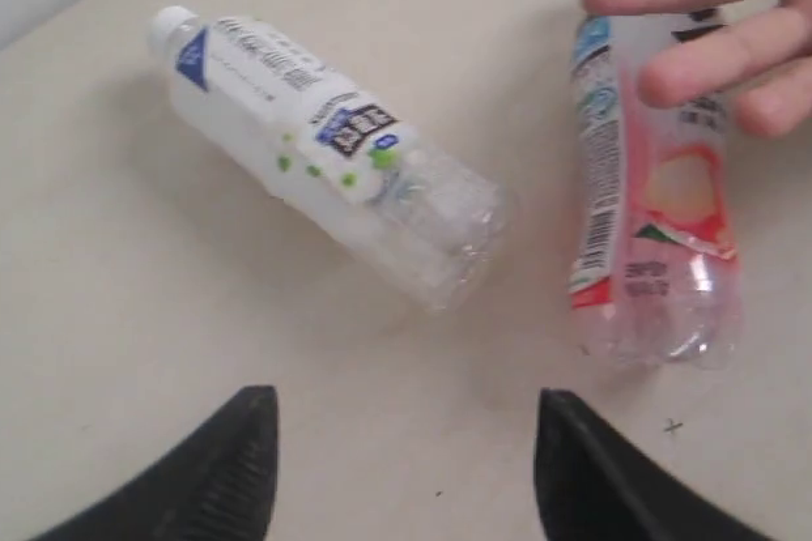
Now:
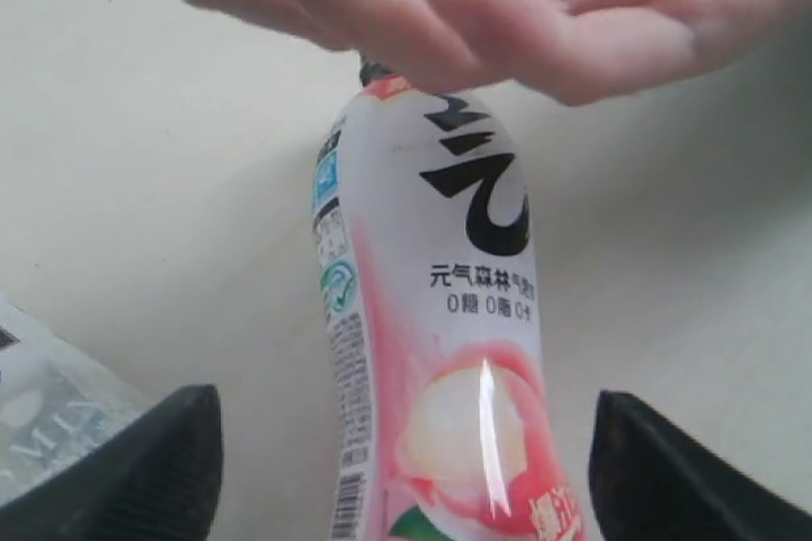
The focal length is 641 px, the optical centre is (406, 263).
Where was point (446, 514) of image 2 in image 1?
[670, 228]
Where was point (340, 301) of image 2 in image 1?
[602, 112]
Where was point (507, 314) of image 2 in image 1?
[713, 127]
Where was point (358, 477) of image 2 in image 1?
[610, 212]
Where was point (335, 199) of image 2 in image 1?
[605, 46]
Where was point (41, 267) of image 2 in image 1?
[364, 83]
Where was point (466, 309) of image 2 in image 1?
[690, 121]
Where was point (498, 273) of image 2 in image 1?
[710, 102]
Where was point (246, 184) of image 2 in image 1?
[504, 36]
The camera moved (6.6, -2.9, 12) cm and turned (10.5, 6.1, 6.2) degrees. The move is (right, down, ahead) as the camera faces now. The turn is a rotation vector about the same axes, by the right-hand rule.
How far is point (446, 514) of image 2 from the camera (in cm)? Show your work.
Match in image 1: (670, 228)
Lens distortion: small
With the camera's turn undone = (670, 228) rotated by (-10.5, -6.1, -6.2) degrees = (595, 321)
Parallax in y = 321 - 514 = -193 px
Pixels from centre = 321 - 263 = 58 px
Depth = (focal length · move down - pixels from centre · move ahead) / parallax = (641 · (-2.9) - 58 · 12) / (-193) = (-1858.9 - 696) / (-193) = -2554.9 / (-193) = 13.2 cm
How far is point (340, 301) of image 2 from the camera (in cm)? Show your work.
Match in image 1: (602, 112)
Lens distortion: small
With the camera's turn undone = (602, 112) rotated by (-10.5, -6.1, -6.2) degrees = (515, 219)
Parallax in x = 515 - 340 = 175 px
Pixels from centre = 515 - 406 = 109 px
Depth = (focal length · move right - pixels from centre · move ahead) / parallax = (641 · 6.6 - 109 · 12) / 175 = (4230.6 - 1308) / 175 = 2922.6 / 175 = 16.7 cm
